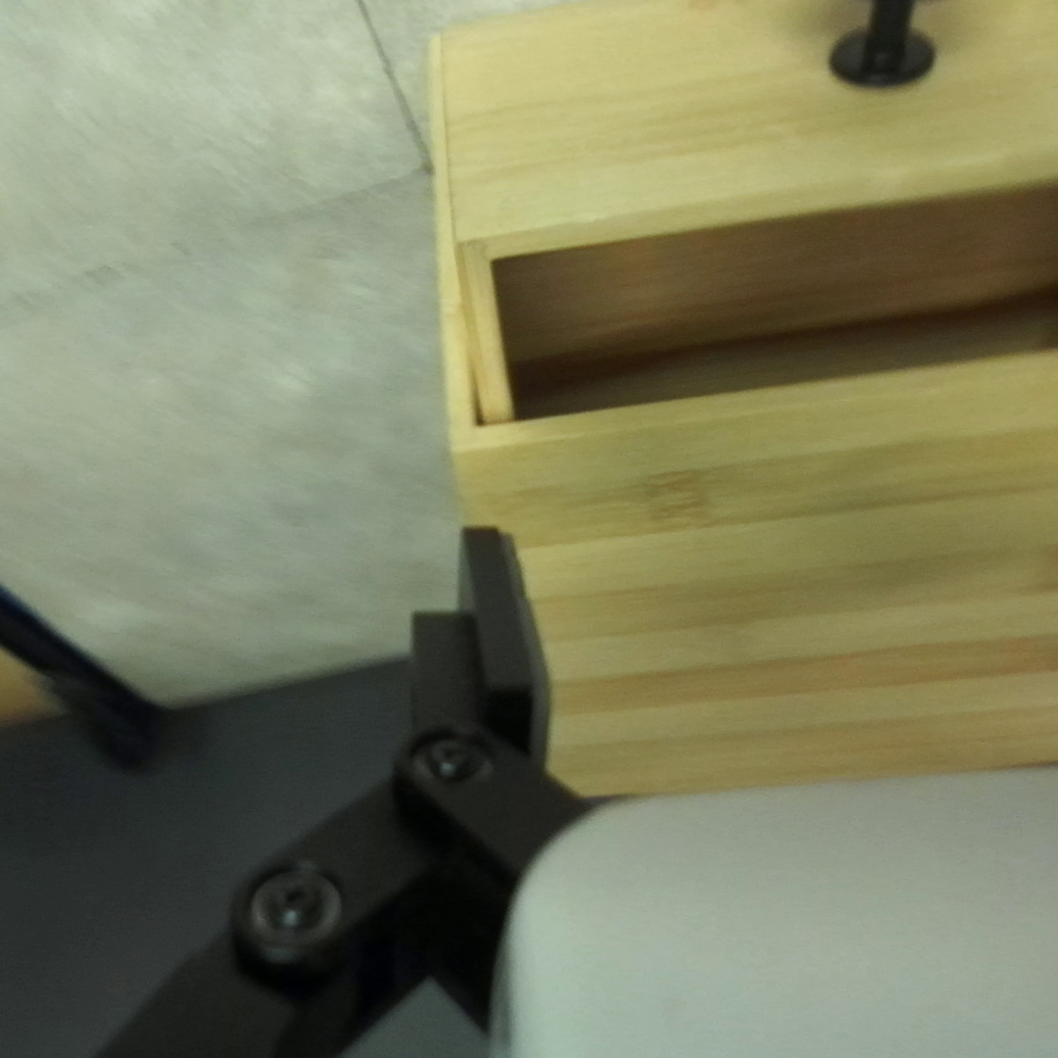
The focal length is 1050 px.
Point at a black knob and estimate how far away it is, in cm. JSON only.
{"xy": [884, 53], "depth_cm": 18.2}
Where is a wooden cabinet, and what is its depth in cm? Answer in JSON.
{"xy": [693, 519], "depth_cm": 23.2}
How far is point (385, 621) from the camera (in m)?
0.588
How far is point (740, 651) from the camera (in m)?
0.278
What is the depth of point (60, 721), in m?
0.756
